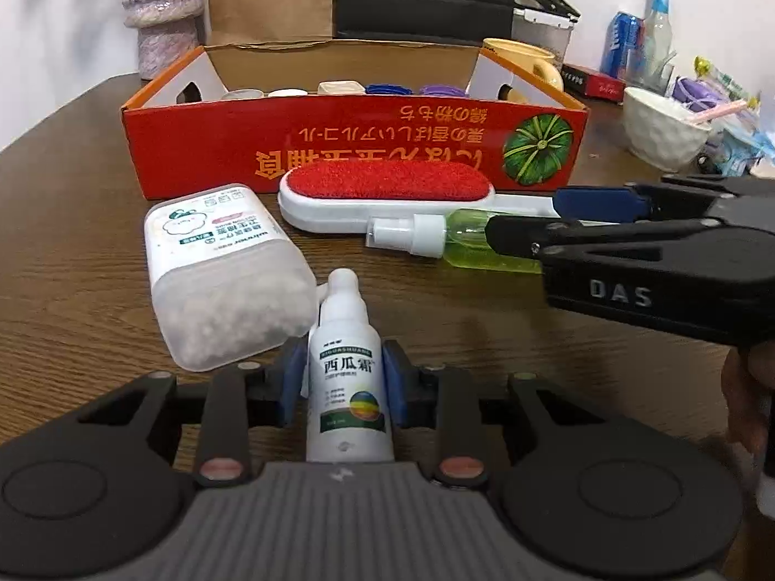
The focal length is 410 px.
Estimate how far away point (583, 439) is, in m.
0.060
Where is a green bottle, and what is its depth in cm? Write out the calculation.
Pixel: (457, 237)
Endpoints: (452, 265), (457, 210)
Span in the image = √((457 - 452)² + (265 - 210)²) = 55 px
Real span ≈ 2.8 cm
Depth = focal length · real span / span in the image = 410 · 2.8 / 55 = 20.9 cm
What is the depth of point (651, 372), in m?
0.156
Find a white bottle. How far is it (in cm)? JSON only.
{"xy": [350, 421], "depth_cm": 11.0}
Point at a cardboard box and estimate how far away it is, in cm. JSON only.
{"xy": [185, 145], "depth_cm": 24.5}
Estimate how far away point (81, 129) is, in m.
0.404
